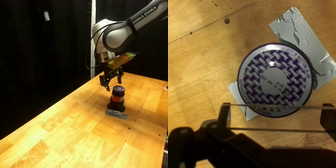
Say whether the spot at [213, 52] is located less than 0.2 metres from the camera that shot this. no
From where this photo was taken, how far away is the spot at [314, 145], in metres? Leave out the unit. 0.283
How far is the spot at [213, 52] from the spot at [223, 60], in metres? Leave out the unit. 0.023
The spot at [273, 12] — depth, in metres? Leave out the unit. 0.273
